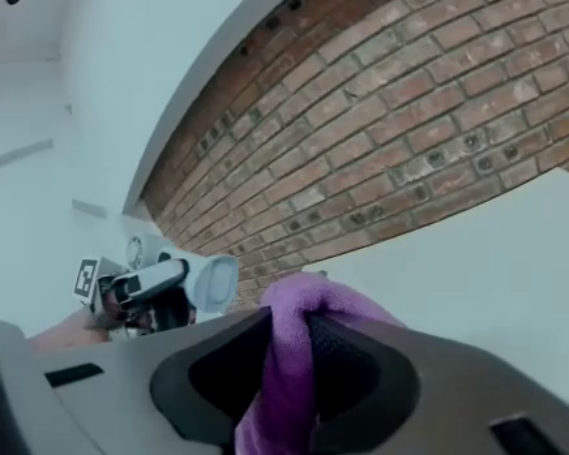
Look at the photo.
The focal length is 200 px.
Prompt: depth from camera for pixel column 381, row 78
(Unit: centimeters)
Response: 34.8 centimeters

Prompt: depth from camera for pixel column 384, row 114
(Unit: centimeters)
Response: 38.3 centimeters

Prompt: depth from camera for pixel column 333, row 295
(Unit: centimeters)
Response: 9.6 centimeters

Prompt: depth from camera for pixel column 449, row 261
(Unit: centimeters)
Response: 31.7 centimeters

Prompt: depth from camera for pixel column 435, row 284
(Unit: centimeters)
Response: 30.1 centimeters

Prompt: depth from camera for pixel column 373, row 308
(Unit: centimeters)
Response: 9.4 centimeters

